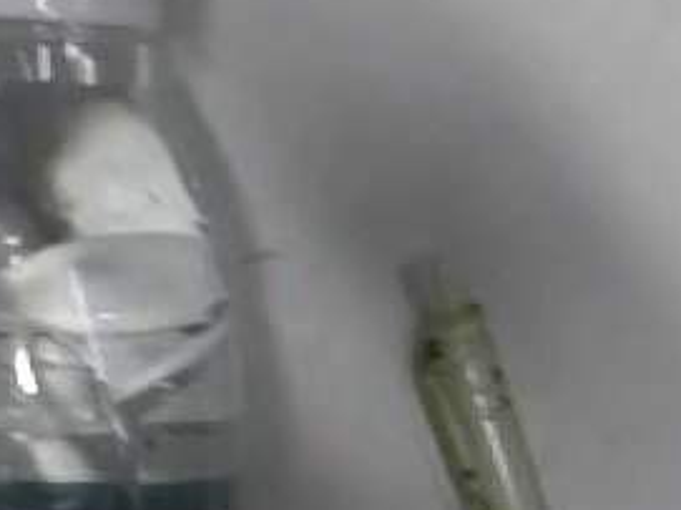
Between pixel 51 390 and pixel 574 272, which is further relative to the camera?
pixel 574 272

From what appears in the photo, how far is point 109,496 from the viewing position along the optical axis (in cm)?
16.9

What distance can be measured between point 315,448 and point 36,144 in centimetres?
8.1

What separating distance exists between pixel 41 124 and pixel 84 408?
41mm

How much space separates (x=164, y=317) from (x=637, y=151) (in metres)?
0.10

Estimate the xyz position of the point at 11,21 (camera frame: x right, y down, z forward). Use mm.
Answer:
(-47, -33, 176)

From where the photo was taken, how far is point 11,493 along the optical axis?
16.7cm

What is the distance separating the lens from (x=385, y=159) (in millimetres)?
220

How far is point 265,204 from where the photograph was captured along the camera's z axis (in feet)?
0.71

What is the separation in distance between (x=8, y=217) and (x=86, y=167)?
1.3cm

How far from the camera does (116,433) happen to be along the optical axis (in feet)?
0.56

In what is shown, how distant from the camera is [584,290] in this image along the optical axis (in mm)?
227

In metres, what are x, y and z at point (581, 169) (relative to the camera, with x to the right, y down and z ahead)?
(0.042, -0.015, 0.224)

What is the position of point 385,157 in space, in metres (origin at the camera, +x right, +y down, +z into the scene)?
(0.008, -0.017, 0.219)

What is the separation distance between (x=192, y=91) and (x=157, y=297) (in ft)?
0.17

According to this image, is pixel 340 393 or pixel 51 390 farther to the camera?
pixel 340 393

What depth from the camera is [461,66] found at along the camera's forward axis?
0.720 feet

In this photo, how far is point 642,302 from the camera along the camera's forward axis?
8.99 inches

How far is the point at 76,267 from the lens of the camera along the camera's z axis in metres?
0.17

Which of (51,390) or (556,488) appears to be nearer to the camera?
(51,390)

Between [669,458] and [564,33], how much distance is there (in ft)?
0.26
